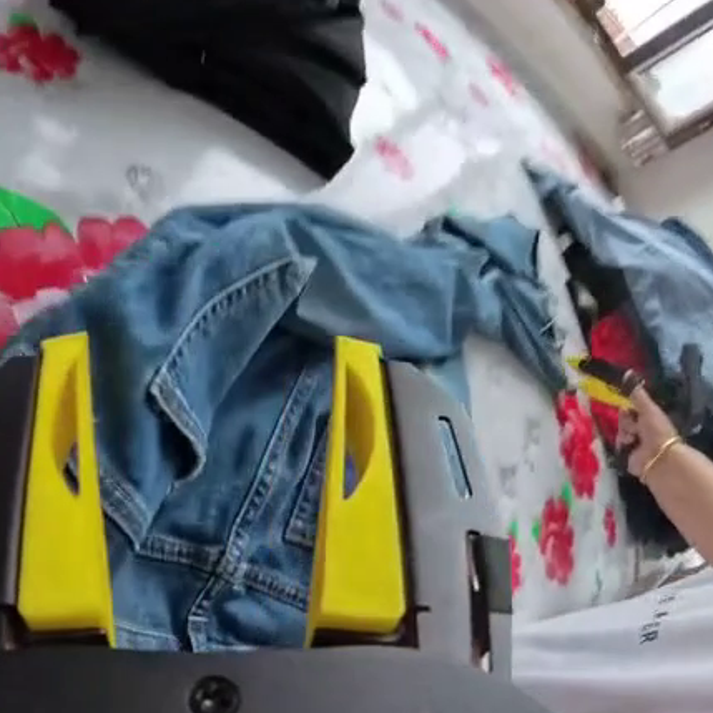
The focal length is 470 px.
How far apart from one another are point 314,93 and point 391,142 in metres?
0.26

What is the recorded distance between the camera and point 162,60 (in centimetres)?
35.9

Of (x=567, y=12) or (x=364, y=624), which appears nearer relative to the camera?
(x=364, y=624)

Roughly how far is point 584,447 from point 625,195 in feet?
7.20

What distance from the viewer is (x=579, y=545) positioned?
0.71 metres

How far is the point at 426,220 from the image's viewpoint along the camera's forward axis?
0.65m

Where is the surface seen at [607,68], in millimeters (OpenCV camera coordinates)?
(1269, -1284, 1846)

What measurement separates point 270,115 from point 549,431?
1.973 feet

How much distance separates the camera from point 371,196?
0.57 meters

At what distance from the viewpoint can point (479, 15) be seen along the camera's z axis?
62.95 inches

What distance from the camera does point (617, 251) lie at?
0.99 metres

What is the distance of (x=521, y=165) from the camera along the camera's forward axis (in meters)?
1.15

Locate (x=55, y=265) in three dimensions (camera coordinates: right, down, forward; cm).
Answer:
(-19.4, -6.1, 25.6)

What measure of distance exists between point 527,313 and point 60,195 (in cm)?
63.2

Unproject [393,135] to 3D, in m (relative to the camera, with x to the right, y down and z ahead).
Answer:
(0.070, -0.337, 0.684)

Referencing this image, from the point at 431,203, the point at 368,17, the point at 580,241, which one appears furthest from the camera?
the point at 580,241

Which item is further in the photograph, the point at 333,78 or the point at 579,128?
the point at 579,128

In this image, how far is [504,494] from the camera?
568 mm

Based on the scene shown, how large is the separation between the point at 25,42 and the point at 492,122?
1127 mm

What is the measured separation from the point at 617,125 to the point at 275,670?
9.157 feet

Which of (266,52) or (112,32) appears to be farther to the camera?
(266,52)

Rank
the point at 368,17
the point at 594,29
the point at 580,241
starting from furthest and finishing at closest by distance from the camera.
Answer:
1. the point at 594,29
2. the point at 580,241
3. the point at 368,17

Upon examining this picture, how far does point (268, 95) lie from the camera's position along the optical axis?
42.3cm
